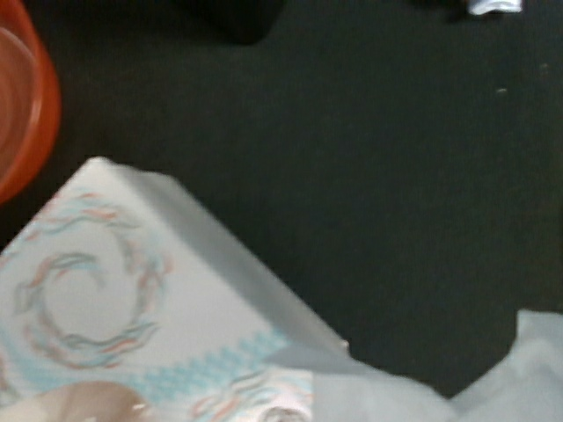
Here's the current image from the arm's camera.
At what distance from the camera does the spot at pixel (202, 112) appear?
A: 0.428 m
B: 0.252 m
B
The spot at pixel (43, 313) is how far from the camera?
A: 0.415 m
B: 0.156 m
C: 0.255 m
B
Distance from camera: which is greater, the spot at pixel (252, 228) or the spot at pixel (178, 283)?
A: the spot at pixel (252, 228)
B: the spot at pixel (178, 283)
A
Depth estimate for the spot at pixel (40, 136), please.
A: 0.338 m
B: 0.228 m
B
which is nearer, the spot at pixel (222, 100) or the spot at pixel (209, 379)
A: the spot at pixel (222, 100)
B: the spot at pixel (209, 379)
B
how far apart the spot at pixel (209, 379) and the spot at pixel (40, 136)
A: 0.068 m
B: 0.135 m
B
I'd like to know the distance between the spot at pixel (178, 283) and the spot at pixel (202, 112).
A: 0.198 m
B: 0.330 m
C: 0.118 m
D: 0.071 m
C
